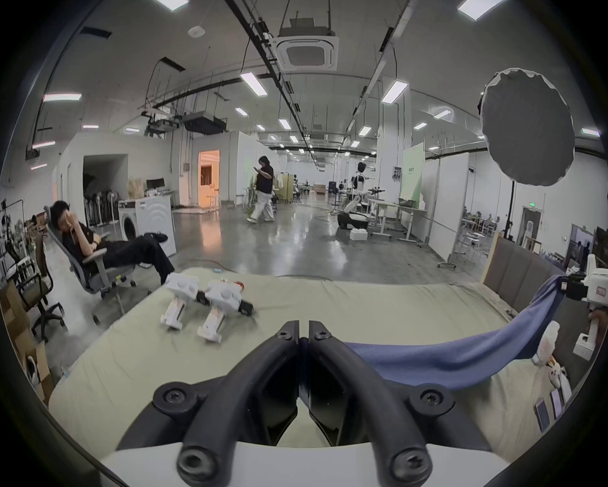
[request] does the surface at column 264, row 244 exceed 7.1 ft in distance from the camera
A. Yes
B. No
[reply] A. Yes
[request] does the surface at column 291, row 154 exceed 9 ft in distance from the camera
A. Yes
B. No
[reply] A. Yes
[request] does the surface at column 232, row 115 exceed 40 ft in distance from the camera
A. No
B. Yes
[reply] A. No
[request] does the surface at column 318, row 253 exceed 13 ft in distance from the camera
A. Yes
B. No
[reply] B. No
[request] does the surface at column 206, row 157 exceed 37 ft in distance from the camera
A. Yes
B. No
[reply] B. No
